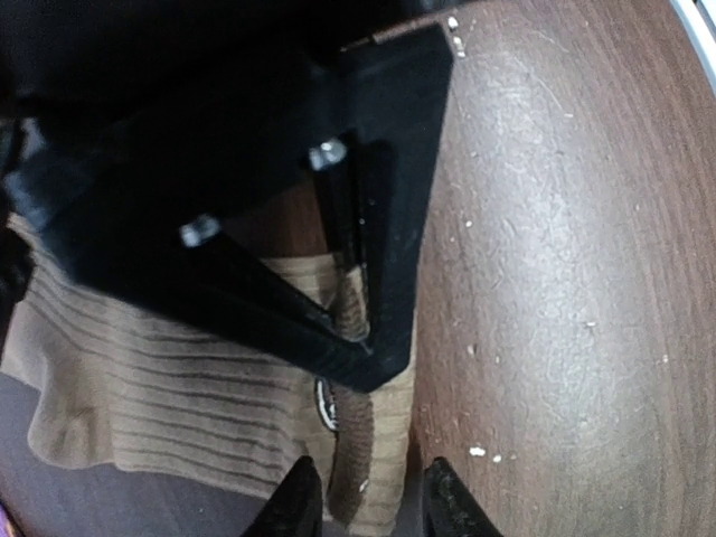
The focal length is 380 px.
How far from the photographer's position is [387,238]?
69mm

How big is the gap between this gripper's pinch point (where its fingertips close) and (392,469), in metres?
0.007

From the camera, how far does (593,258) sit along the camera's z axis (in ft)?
0.33

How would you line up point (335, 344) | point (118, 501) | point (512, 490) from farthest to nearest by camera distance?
point (118, 501) → point (512, 490) → point (335, 344)

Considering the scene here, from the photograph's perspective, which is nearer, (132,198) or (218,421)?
(132,198)

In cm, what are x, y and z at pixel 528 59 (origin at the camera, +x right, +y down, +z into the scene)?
(5.3, -7.2, 10.1)

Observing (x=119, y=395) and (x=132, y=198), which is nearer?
(x=132, y=198)

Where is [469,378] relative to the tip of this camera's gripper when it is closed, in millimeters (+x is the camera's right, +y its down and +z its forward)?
(28, -24, 11)

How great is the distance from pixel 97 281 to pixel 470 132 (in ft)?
0.33

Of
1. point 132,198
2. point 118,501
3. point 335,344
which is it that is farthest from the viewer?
point 118,501

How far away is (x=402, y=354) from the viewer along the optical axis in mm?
93

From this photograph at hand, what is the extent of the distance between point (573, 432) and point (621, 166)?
0.09 metres

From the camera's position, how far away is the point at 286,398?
108mm

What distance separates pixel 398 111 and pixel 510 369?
0.268 feet

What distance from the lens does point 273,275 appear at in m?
0.09

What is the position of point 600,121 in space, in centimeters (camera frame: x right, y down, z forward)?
(7.5, -5.1, 9.9)

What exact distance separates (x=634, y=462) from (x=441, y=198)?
112 mm

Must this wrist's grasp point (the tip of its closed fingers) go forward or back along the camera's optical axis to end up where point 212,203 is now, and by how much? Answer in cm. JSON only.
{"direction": "back", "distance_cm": 4.8}

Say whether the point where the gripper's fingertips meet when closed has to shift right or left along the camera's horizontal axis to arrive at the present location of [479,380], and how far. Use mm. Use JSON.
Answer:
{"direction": "right", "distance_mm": 31}

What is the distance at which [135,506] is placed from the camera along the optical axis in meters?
0.12

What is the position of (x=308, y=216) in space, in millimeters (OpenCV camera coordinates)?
(-18, -19, 110)

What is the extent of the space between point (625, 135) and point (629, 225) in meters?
0.03

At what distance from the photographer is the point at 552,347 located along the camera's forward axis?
0.332 ft

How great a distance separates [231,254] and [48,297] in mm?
116

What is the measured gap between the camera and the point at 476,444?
10.4 centimetres

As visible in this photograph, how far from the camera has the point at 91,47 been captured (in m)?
0.03
